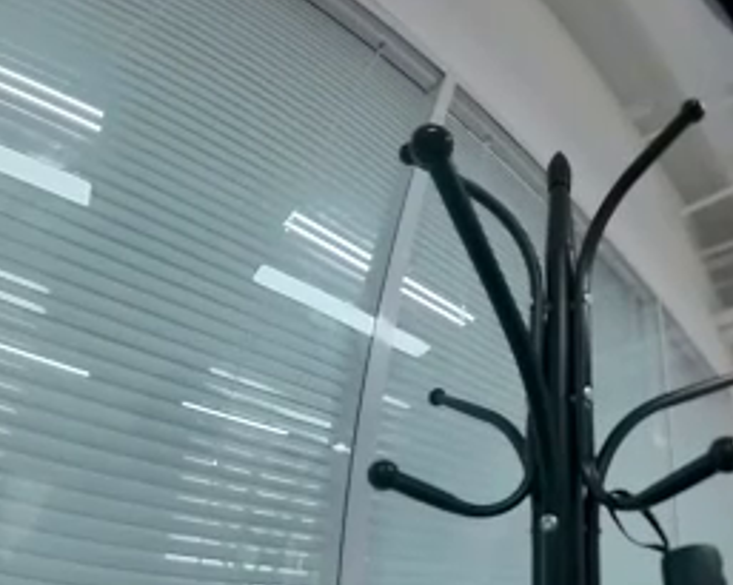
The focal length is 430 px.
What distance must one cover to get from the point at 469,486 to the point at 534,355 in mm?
508

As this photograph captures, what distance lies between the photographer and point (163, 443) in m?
0.532

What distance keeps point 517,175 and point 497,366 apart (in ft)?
2.168

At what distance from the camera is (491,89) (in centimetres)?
140.2

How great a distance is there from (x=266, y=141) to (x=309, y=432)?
50.6cm

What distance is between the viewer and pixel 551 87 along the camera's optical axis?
1726 millimetres

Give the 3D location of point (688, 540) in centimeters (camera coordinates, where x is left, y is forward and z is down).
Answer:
(-103.5, 97.5, 77.5)

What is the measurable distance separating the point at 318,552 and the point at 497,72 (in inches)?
59.96

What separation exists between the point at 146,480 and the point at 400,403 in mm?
383

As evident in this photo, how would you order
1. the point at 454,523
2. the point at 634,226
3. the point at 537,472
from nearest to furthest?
the point at 537,472 < the point at 454,523 < the point at 634,226

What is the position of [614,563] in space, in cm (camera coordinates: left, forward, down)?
(-55.8, 75.4, 62.2)

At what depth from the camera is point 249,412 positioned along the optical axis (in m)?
0.603

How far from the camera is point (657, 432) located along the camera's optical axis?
1150 mm

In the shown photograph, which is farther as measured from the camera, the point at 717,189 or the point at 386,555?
the point at 717,189

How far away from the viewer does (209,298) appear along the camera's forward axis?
0.653 m

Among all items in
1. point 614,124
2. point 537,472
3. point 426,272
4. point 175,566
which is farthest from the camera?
point 614,124

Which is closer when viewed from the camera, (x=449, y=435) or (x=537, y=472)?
(x=537, y=472)

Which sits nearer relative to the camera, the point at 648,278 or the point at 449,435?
the point at 449,435

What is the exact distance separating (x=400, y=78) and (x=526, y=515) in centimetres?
107.5

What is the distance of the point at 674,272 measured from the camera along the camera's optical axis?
6.217ft

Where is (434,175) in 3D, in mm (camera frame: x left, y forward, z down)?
(-35, 253, -66)

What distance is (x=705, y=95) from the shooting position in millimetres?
1899

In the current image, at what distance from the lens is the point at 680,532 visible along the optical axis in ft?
3.171
